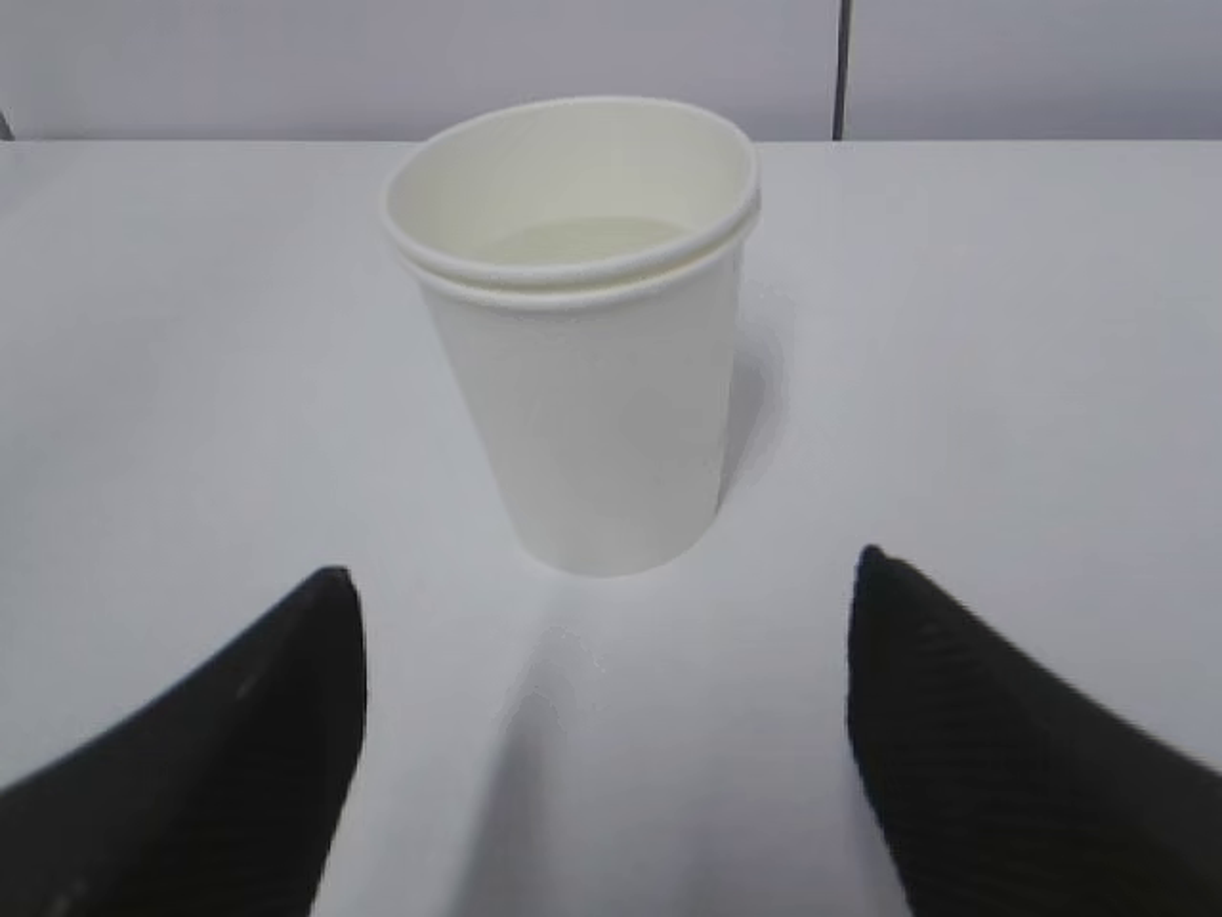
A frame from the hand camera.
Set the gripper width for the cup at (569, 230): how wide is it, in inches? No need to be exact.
The cup at (569, 230): about 2 in.
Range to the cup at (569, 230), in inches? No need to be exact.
That's 9 in.
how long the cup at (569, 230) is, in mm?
Probably 102 mm.
